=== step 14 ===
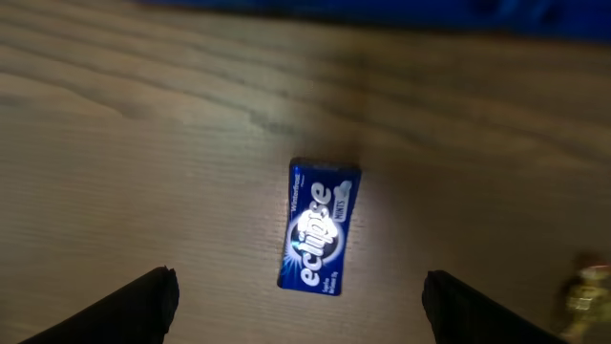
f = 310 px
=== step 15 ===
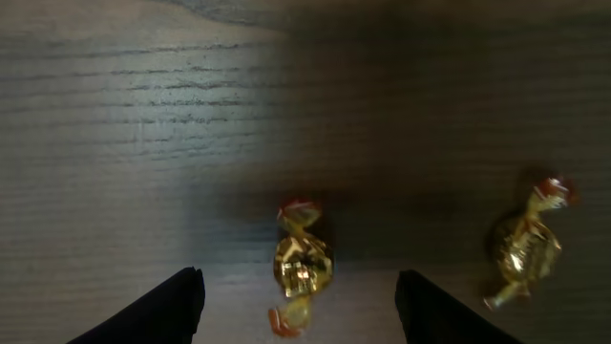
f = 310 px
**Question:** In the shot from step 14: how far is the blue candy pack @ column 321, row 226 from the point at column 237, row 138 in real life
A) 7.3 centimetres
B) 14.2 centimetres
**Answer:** A

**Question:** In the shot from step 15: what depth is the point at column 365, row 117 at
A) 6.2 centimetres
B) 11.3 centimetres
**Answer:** B

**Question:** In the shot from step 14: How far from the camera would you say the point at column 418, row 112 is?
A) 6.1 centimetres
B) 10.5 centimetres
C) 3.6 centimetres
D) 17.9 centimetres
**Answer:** D

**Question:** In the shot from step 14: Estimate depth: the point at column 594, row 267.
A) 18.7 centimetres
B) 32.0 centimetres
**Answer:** A

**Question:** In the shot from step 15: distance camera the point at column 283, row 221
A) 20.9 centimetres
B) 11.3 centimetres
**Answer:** B

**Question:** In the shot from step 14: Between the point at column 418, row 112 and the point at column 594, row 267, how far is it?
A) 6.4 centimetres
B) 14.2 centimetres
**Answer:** B

